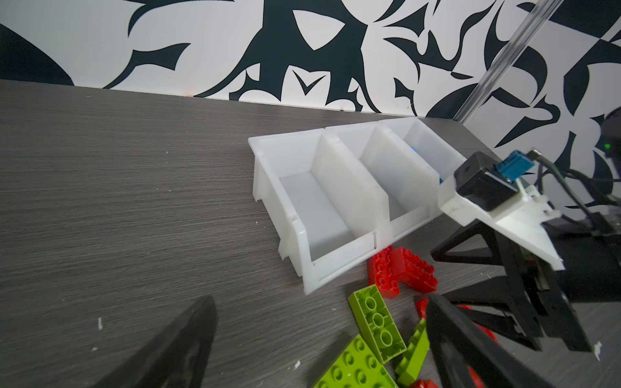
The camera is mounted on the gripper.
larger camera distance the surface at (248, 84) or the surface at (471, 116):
surface at (471, 116)
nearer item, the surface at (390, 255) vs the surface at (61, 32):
surface at (390, 255)
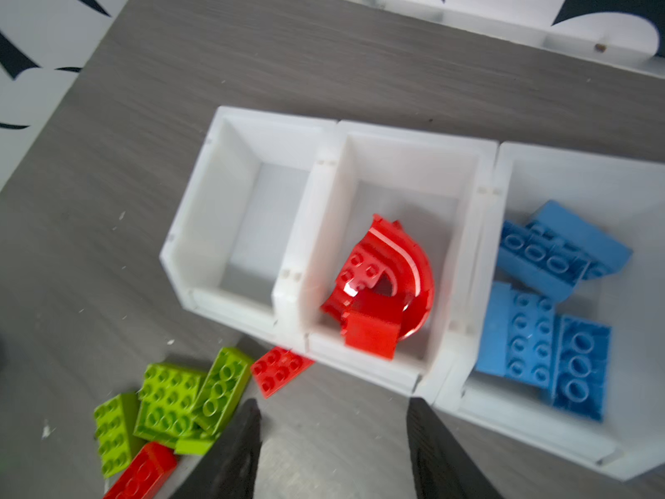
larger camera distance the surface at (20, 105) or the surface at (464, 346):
surface at (20, 105)
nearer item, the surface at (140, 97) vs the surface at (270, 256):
surface at (270, 256)
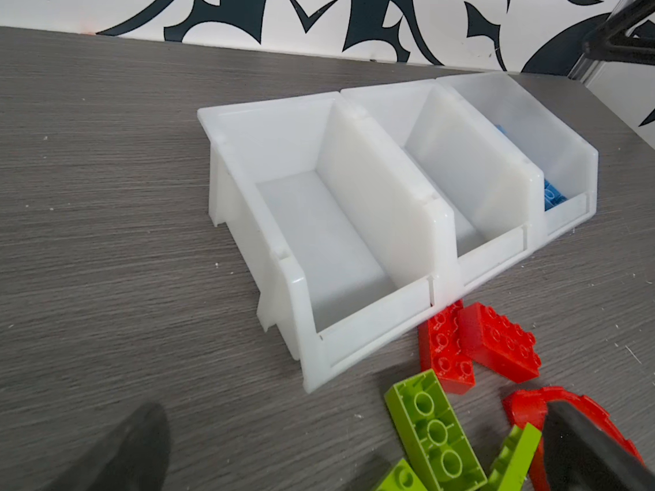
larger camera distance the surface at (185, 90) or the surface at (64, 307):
surface at (185, 90)
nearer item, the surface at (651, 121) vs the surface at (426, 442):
surface at (426, 442)
